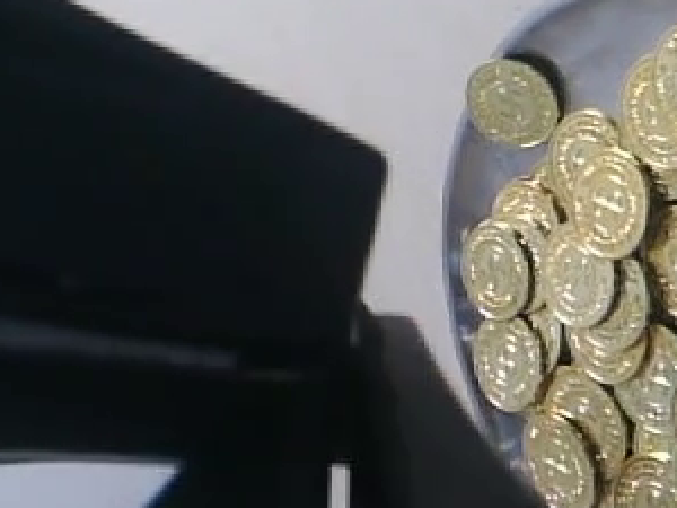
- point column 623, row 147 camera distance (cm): 34.6
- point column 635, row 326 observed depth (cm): 34.9
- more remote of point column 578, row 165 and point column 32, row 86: point column 578, row 165
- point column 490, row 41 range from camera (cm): 40.0
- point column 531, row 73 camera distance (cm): 36.8
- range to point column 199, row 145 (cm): 10.7
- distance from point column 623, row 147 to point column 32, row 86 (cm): 27.1
